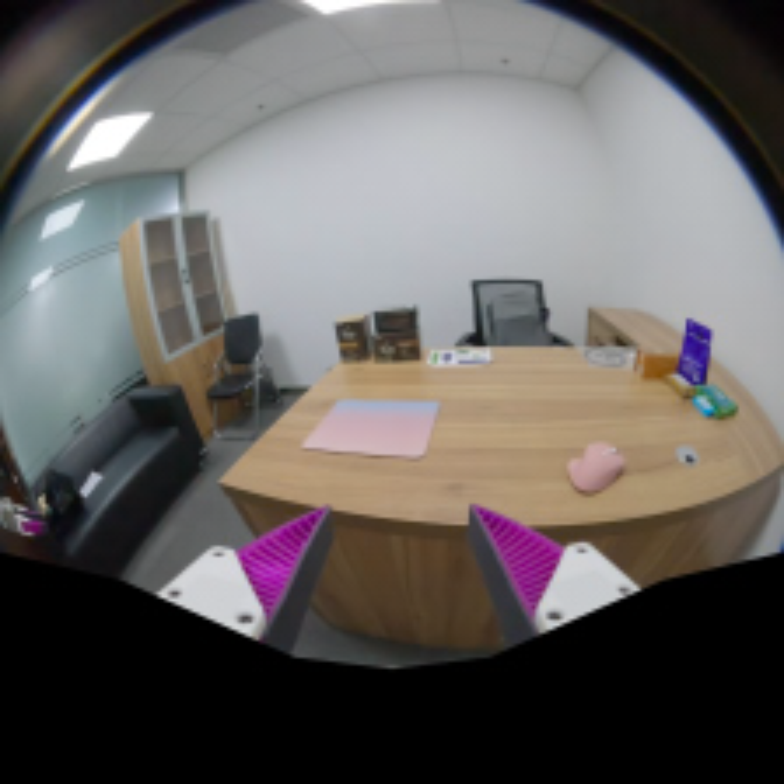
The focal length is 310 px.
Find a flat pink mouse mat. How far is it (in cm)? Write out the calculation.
Location: (376, 428)
Edges: (316, 428), (432, 428)
Apparent size = 432 - 316 = 116 px
True size: about 25.7 cm
Distance = focal length * true size / apparent size = 310 * 25.7 / 116 = 68.7 cm
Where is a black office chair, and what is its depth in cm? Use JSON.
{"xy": [516, 316], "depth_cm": 147.8}
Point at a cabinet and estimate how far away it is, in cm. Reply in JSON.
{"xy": [176, 299], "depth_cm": 178.3}
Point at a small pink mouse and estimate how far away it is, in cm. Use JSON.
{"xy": [596, 467], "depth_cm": 38.8}
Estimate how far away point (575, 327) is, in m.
1.834
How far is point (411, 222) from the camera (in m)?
1.838
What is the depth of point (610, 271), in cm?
157.9
